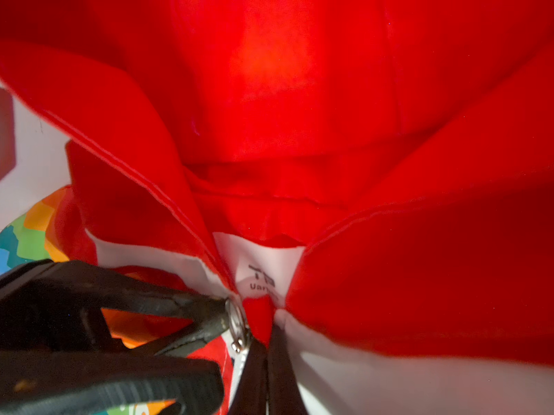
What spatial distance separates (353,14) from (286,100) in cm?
2.7

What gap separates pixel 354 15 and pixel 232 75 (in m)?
0.040

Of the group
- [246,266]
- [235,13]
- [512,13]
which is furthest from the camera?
[246,266]

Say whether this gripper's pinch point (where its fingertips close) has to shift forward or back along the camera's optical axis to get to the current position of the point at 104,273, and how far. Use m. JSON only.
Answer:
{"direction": "forward", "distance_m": 0.021}

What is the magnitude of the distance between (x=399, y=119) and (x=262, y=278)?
7.2 centimetres

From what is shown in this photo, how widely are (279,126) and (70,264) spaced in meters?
0.126

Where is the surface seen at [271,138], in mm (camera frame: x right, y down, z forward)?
(-2, -23, 82)

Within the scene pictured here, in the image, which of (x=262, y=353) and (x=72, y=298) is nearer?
(x=262, y=353)

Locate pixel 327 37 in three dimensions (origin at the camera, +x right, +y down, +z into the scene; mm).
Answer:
(14, -44, 65)

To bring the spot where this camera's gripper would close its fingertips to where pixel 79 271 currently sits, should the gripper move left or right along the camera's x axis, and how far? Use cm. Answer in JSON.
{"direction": "left", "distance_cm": 9.8}

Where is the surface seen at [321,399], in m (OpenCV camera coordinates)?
(0.016, 0.065, 0.085)

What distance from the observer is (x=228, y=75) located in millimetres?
80

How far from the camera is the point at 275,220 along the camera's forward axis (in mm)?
90

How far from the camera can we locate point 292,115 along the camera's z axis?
0.251ft

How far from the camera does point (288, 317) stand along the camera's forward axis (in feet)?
0.306

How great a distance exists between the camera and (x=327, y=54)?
0.219 ft

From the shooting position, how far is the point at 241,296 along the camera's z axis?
0.342ft

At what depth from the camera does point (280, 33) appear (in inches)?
2.74

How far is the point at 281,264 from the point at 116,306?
0.286ft

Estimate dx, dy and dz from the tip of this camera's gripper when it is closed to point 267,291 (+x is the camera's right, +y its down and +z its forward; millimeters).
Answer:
(-3, -17, 4)

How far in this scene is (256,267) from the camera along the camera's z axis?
97 mm

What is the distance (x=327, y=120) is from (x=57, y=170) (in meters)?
0.276

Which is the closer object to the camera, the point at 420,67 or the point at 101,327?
the point at 420,67

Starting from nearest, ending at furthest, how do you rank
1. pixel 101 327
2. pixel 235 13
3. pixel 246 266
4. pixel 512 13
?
pixel 512 13 → pixel 235 13 → pixel 246 266 → pixel 101 327

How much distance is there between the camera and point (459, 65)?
57 mm

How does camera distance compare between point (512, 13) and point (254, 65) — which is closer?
point (512, 13)

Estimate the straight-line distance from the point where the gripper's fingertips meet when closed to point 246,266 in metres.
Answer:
0.030
